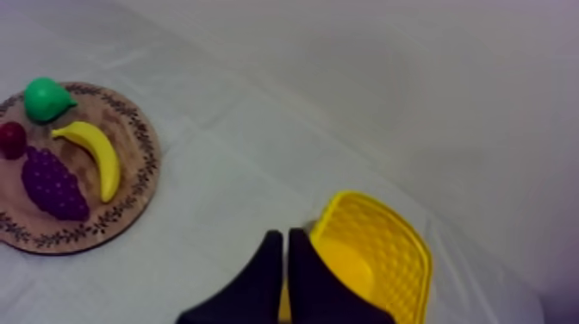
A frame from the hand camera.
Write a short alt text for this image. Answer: Toy fruit on plate beside yellow basket
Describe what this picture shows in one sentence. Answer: Dark gripper fingers reach over a white surface holding a yellow basket and a brown patterned plate with a banana, purple grapes, a green fruit and a red fruit that all look like toys.
What distance is the spot at 102,288 from the camera at? Answer: 31.1 cm
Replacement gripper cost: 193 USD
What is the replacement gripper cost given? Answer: 193 USD
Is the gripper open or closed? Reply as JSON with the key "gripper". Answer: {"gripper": "closed"}
